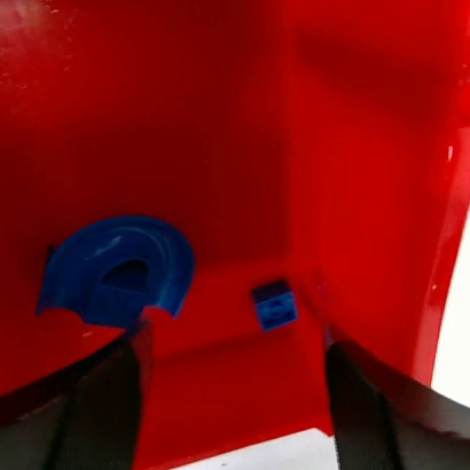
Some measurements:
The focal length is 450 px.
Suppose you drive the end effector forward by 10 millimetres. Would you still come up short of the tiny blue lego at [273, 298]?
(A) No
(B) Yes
(B)
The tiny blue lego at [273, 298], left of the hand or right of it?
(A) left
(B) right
(B)
